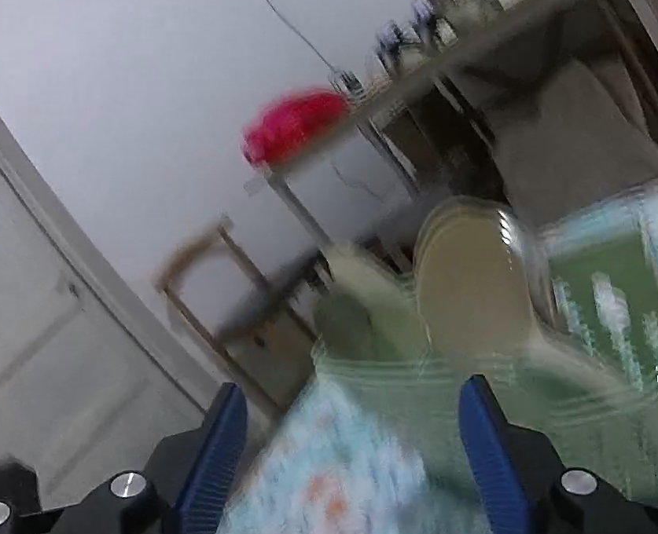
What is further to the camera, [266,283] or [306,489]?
[266,283]

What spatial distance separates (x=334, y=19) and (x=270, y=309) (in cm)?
168.9

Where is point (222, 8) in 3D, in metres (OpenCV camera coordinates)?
(-0.575, -1.376, 2.273)

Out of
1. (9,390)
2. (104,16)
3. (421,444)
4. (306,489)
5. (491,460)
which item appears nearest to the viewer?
(491,460)

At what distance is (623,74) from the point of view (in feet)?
3.893

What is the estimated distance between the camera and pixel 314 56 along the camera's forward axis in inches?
100.64

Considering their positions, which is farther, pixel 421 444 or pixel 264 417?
pixel 264 417

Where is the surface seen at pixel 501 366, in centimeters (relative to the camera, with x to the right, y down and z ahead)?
(6.4, 3.7, 17.0)

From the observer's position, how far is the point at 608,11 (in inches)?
50.27

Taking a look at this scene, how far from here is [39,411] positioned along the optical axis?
4.962 ft

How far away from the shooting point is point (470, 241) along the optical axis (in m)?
0.179

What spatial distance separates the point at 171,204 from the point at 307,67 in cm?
119.1

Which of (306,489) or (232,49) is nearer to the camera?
(306,489)

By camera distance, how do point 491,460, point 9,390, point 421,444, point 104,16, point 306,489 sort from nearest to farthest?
point 491,460 < point 421,444 < point 306,489 < point 9,390 < point 104,16

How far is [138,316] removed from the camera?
172.7cm

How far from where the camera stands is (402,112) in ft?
6.135

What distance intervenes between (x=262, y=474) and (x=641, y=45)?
1.686 metres

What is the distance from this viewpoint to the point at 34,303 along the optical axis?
1.611m

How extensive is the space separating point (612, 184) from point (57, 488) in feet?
7.136

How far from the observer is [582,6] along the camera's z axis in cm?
141.0

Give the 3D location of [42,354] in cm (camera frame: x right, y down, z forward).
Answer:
(-108.9, 32.6, 158.1)

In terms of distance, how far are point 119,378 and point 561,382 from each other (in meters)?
1.866

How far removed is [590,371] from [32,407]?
1858 mm
